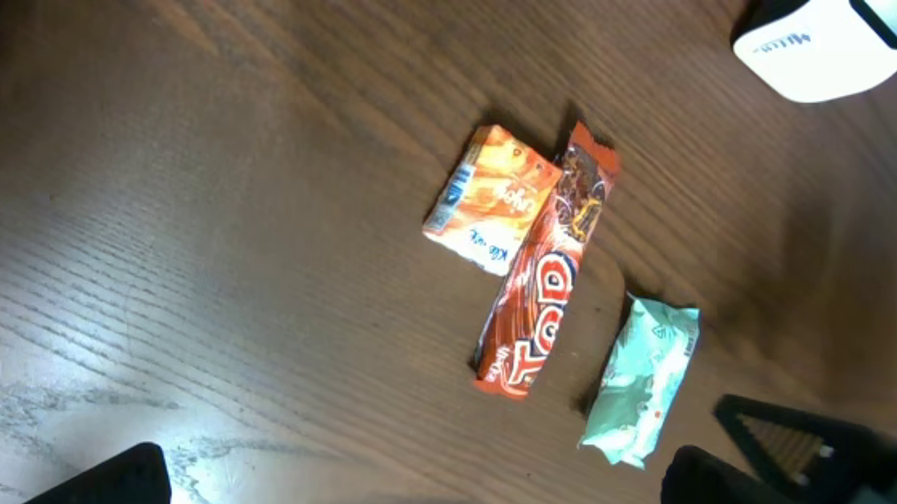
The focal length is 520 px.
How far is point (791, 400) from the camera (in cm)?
46.1
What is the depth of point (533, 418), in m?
0.377
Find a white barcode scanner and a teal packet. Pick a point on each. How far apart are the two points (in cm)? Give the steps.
White barcode scanner: pixel (823, 47), depth ≈ 31.9 cm
Teal packet: pixel (657, 339), depth ≈ 37.4 cm
Difference across the image ≈ 20.2 cm
Depth difference = 37.4 - 31.9 = 5.5 cm
Straight-line distance = sqrt(difference across the image^2 + depth difference^2) = sqrt(20.2^2 + 5.5^2) = 20.9 cm
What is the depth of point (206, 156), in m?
0.271
